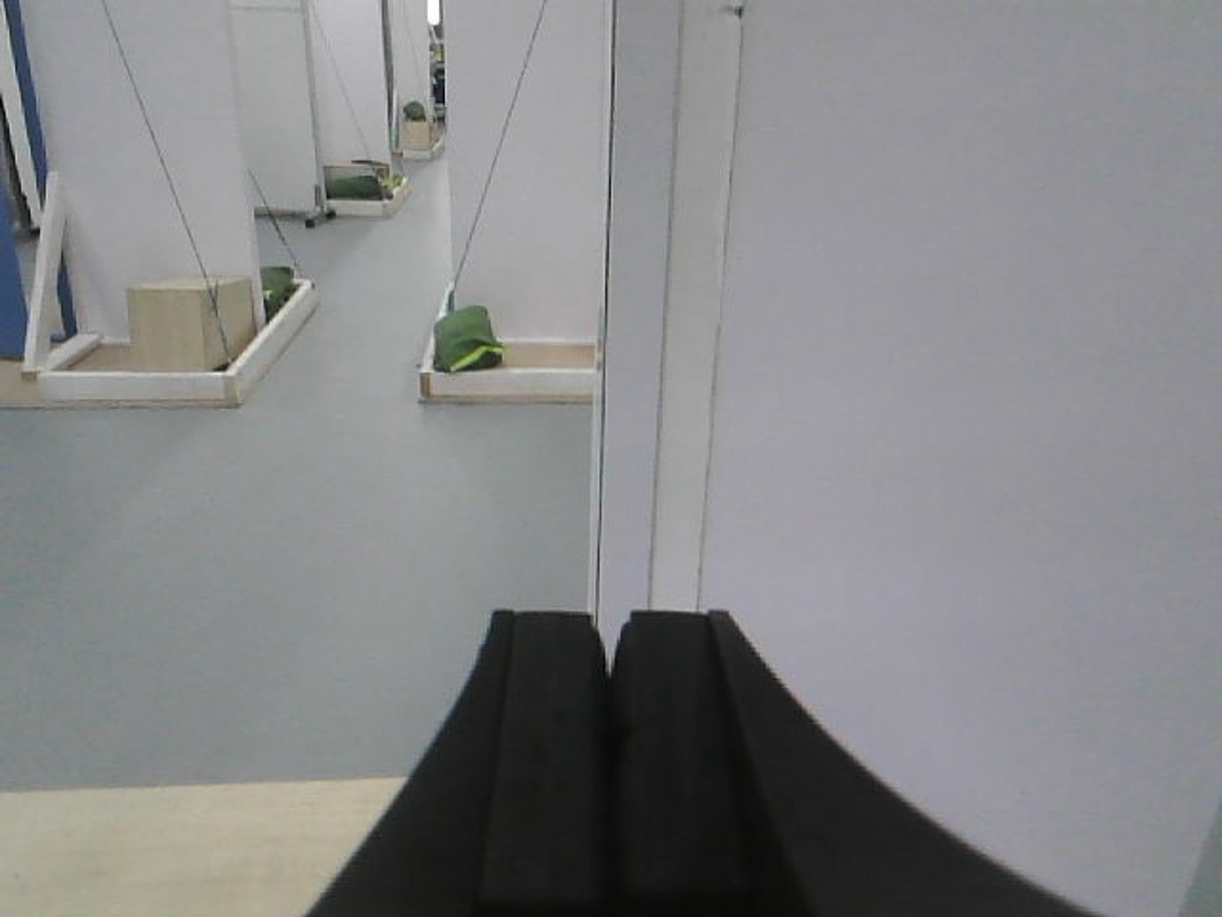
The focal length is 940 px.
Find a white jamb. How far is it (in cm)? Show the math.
Position in the image: (669, 306)
Edge pixels: (667, 302), (721, 306)
Span in pixels = √((721 − 667)² + (306 − 302)²) = 54 px
Physical span ≈ 2.9 cm
Distance from the camera = focal length × physical span ÷ span in pixels = 940 × 2.9 ÷ 54 = 50.5 cm
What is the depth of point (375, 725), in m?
1.896
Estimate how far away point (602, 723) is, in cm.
9.1
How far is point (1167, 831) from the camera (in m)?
0.687
